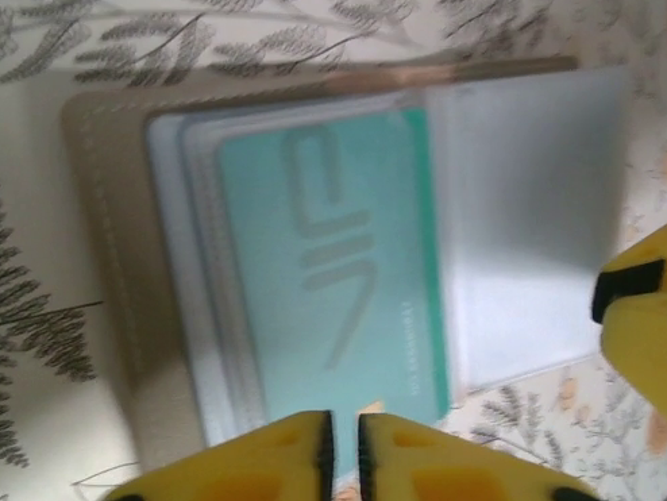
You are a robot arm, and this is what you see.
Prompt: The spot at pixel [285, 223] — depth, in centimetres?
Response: 11.4 centimetres or so.

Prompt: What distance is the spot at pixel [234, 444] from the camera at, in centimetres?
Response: Estimated at 7.7 centimetres.

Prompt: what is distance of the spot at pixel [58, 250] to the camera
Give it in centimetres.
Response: Close to 10.0 centimetres.

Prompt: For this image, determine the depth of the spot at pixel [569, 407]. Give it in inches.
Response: Somewhere near 8.6 inches.

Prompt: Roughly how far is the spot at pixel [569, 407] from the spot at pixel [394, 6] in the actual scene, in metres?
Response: Just about 0.174 metres.

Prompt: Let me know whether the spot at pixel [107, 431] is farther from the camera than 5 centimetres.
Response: yes

